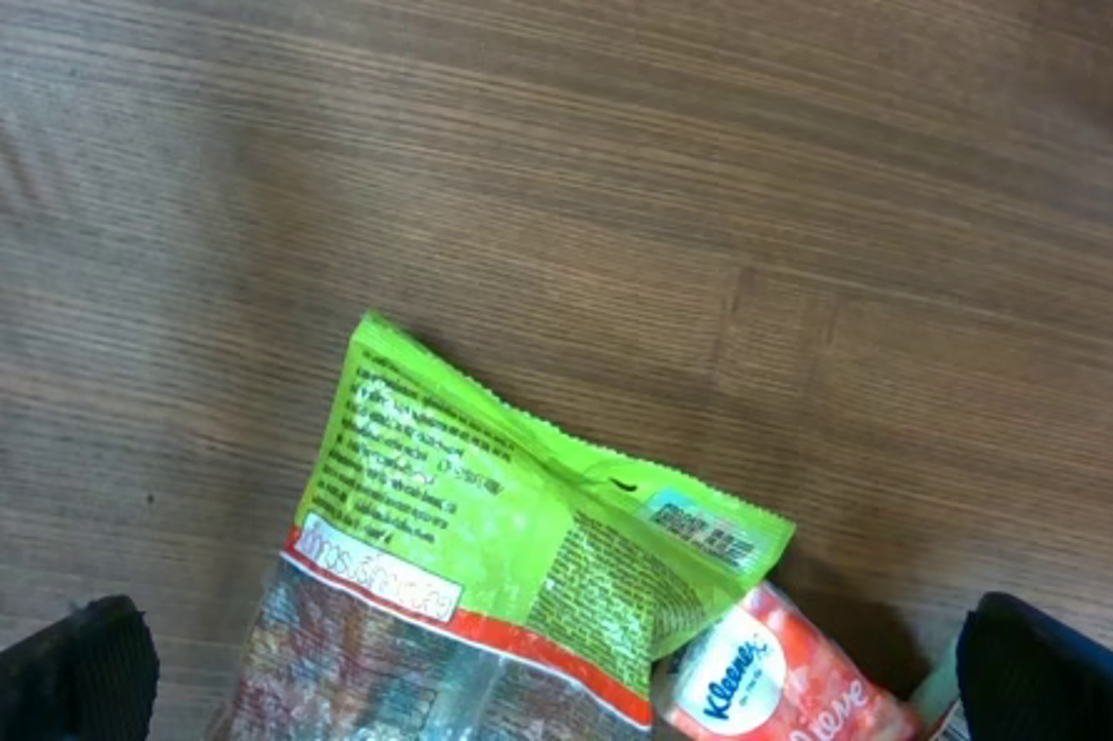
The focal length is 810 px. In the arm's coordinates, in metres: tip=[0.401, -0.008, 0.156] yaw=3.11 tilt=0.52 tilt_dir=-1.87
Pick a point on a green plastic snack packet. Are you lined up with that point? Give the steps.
Green plastic snack packet: pixel (512, 560)
Spot straight below the gripper: (486, 495)
Offset right in the picture ≈ 0.008 m
Offset up in the picture ≈ -0.018 m
Picture right, in the arm's axes = (cos(yaw), sin(yaw)) = (cos(3.11), sin(3.11)) = (-1.000, 0.032)
Picture up, in the arm's axes = (-sin(yaw), cos(yaw)) = (-0.032, -1.000)
Move = offset right × picture right + offset up × picture up = 0.008 × (-1.000, 0.032) + (-0.018) × (-0.032, -1.000) = (-0.007, 0.018) m
New position = tip + move = (0.401, -0.008) + (-0.007, 0.018) = (0.394, 0.010) m
Length of the move = √((-0.007)² + 0.018²) = 0.019 m
Lined up (within 0.02 m)? 0.019 < 0.02, so yes
